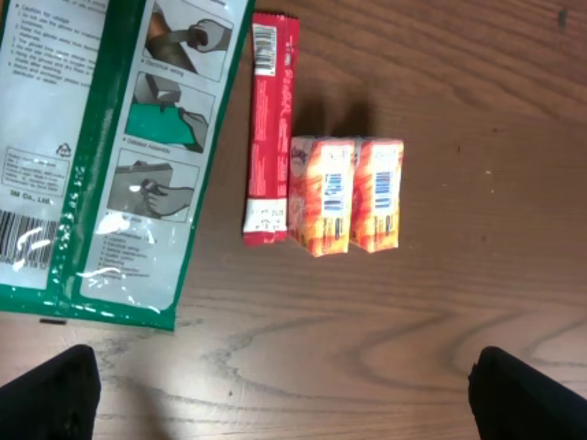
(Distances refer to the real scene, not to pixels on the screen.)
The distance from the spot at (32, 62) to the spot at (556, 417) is 0.28 m.
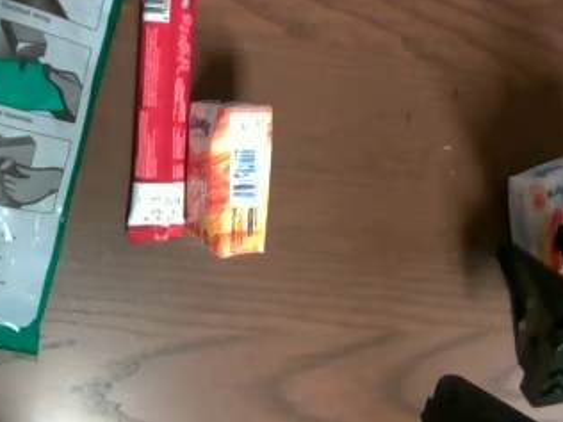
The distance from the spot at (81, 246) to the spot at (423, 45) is 0.24 m.
